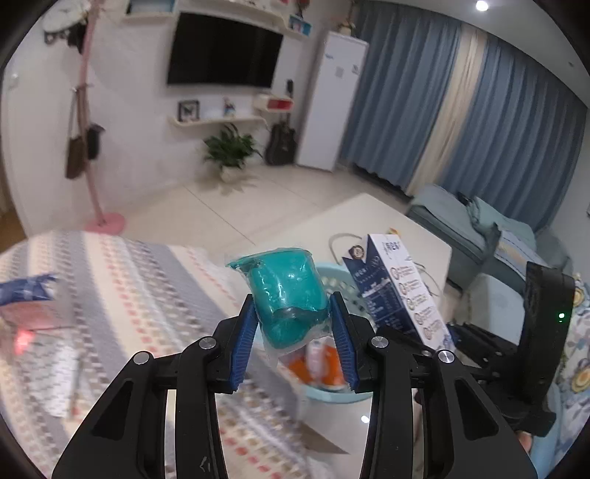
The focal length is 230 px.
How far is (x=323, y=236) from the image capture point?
96.4cm

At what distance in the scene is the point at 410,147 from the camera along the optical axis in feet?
7.211

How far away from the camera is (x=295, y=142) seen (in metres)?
2.547

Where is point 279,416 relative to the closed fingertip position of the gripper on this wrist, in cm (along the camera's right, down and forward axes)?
(-1.5, 11.6, 2.7)

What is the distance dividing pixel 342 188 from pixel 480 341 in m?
2.439

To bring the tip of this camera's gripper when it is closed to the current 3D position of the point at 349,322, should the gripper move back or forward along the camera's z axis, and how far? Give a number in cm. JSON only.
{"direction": "back", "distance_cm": 3.9}

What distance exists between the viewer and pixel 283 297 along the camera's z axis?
116 millimetres

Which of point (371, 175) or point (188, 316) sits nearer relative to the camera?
point (188, 316)

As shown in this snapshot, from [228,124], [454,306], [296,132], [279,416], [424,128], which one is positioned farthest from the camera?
[296,132]

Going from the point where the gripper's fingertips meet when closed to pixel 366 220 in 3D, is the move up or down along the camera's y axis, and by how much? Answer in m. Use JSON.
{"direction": "up", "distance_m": 0.164}

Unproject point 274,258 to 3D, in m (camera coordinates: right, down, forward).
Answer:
(-0.012, 0.008, 0.129)

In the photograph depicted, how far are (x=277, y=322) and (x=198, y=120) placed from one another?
1.939 meters

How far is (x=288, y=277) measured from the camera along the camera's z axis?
12.3 cm

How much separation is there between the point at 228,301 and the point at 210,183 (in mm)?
1935

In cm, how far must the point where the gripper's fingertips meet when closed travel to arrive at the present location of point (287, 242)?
75.6

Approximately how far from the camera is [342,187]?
8.096 feet

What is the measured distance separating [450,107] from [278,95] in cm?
189.1

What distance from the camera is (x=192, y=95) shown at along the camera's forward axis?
54.66 inches

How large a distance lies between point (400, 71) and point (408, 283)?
2.870 meters

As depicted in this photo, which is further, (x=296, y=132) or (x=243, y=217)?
(x=296, y=132)

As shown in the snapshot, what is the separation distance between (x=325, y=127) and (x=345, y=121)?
24.5cm

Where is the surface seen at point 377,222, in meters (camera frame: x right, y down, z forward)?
(0.433, -0.116, 1.163)

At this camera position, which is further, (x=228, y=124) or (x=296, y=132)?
(x=296, y=132)

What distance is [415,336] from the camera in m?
0.143

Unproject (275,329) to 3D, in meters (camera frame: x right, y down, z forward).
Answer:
(-0.011, 0.044, 0.112)

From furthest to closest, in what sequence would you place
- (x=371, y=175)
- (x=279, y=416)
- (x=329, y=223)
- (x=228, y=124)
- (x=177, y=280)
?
(x=371, y=175) → (x=228, y=124) → (x=329, y=223) → (x=177, y=280) → (x=279, y=416)

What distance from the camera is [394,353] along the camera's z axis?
0.067 m
